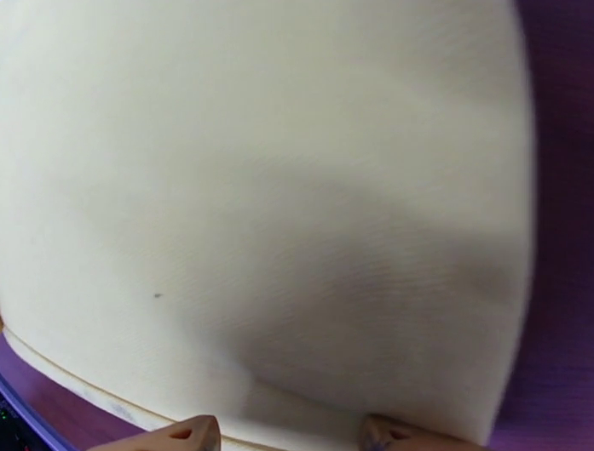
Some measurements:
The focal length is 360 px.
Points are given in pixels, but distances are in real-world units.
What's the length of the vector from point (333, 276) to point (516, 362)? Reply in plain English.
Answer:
The estimated distance from point (516, 362) to point (333, 276) is 2.2 in.
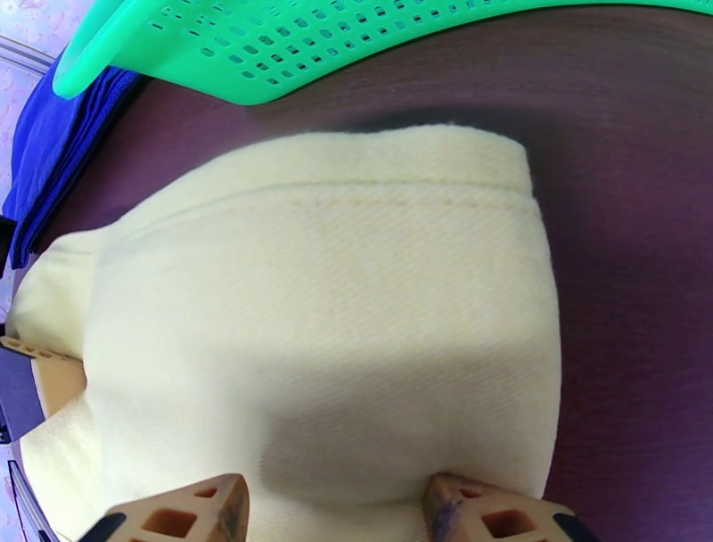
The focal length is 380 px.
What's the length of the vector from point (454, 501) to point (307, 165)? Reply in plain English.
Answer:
The estimated distance from point (307, 165) to point (454, 501) is 3.5 in.
